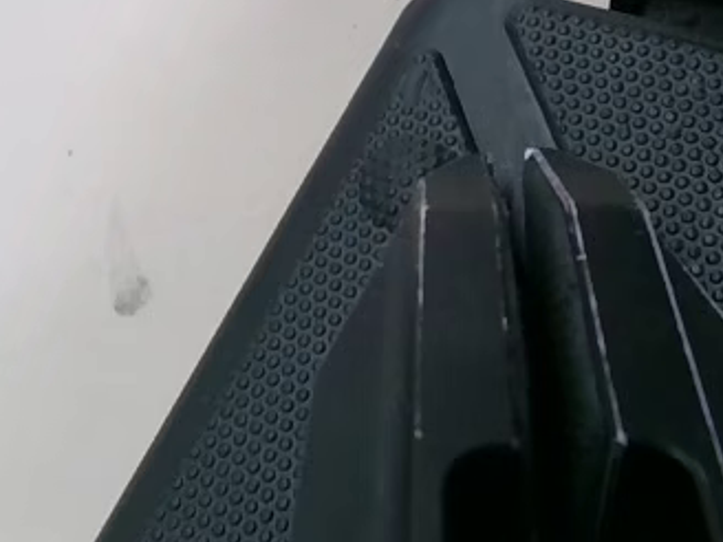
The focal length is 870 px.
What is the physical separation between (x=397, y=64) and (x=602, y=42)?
0.030 metres

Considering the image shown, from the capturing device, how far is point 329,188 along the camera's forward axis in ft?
0.394

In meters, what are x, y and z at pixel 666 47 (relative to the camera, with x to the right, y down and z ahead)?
(0.039, -0.029, 0.105)

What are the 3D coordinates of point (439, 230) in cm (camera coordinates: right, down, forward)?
(0.7, -0.4, 7.5)

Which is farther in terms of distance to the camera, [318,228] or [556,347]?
[318,228]

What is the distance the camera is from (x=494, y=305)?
66 mm

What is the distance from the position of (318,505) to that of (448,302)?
17 mm

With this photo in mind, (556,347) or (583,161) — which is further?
(583,161)

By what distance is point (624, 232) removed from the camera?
0.246 feet

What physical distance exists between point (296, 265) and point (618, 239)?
53 mm

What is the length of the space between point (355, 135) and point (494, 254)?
55 millimetres

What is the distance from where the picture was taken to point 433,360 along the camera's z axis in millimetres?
62

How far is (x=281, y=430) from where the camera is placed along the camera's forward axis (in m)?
0.104

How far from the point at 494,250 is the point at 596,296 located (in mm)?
11

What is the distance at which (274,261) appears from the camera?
0.394ft

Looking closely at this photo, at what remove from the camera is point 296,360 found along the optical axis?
0.109 metres

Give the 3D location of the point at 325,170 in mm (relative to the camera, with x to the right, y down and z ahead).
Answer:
(-5, -14, 123)

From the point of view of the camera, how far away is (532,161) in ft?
0.314

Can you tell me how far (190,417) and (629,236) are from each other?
0.062 metres

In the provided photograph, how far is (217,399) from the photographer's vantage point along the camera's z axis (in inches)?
4.39
